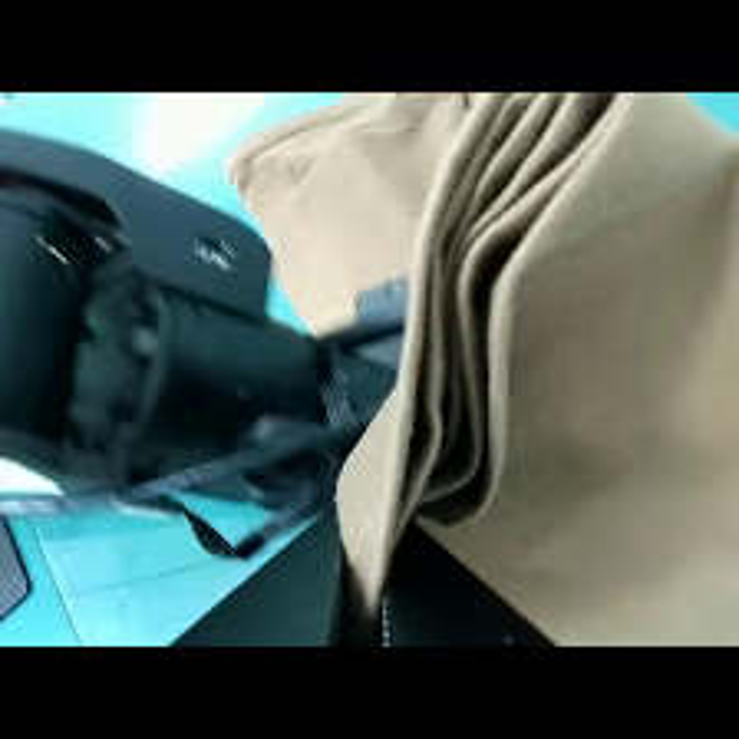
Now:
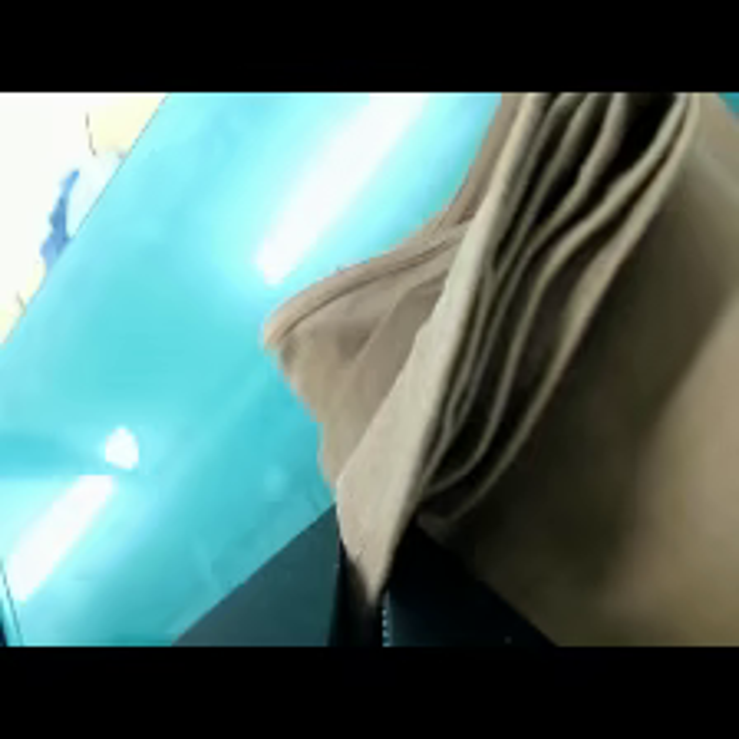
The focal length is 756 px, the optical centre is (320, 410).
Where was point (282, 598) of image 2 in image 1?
on the gripper
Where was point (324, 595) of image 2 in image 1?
on the gripper
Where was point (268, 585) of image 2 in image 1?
on the gripper
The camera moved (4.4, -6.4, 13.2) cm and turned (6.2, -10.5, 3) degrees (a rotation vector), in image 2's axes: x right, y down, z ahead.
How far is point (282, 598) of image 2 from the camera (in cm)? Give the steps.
In image 1: it moves with the camera, so can't triangulate
Depth by eye ~ 11.9 cm
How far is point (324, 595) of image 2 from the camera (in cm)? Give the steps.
In image 1: it moves with the camera, so can't triangulate
Depth by eye ~ 12.5 cm
